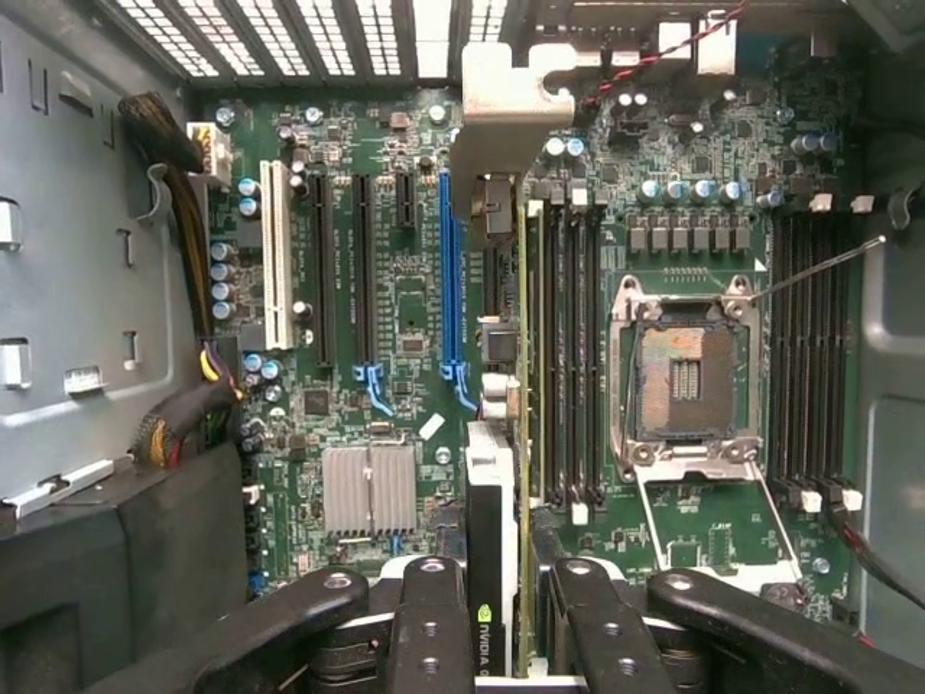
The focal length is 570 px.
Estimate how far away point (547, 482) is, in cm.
28.0
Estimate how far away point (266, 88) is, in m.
0.27
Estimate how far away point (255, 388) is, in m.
0.28
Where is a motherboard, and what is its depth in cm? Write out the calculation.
Position in the image: (680, 198)
Edge pixels: (217, 329), (851, 337)
Size in pixels = √((851 − 217)² + (337 − 329)²) = 634 px
Physical size ≈ 31.4 cm
Depth = focal length × physical size ÷ size in pixels = 570 × 31.4 ÷ 634 = 28.2 cm
